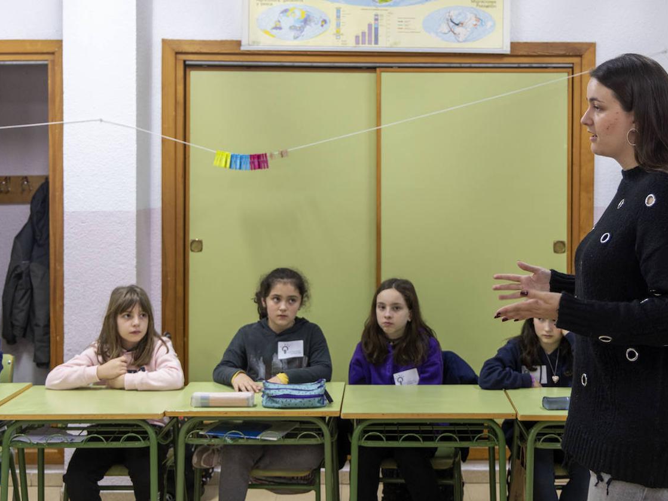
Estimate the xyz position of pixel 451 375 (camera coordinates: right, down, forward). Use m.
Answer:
(0.50, 0.53, 3.44)

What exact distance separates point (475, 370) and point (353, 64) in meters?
1.73

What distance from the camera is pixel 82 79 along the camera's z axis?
13.0ft

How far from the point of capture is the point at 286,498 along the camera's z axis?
154 inches

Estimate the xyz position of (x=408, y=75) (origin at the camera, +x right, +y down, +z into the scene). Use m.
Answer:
(0.39, -0.92, 4.19)

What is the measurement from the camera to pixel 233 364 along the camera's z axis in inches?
135

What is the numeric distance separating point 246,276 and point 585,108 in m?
1.97

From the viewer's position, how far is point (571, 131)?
4184 millimetres

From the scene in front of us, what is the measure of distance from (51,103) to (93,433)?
1.88 metres

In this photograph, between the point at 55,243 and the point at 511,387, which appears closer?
the point at 511,387

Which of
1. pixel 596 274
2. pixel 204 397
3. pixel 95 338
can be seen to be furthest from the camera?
pixel 95 338

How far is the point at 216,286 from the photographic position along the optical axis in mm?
4246

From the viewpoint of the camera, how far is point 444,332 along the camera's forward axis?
4.23 meters

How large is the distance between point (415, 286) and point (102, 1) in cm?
212

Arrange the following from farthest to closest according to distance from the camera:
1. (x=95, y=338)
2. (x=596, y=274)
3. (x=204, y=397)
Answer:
(x=95, y=338) > (x=204, y=397) > (x=596, y=274)

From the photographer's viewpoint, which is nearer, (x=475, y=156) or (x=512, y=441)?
(x=512, y=441)

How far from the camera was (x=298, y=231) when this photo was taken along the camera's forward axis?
13.9ft

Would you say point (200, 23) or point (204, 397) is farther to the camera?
point (200, 23)

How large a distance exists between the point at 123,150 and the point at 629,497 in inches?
122

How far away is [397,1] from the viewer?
13.4 ft

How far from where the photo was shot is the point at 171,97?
13.6ft

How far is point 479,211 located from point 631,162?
2674 millimetres

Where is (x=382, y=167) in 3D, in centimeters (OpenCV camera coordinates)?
(25, -44, 421)
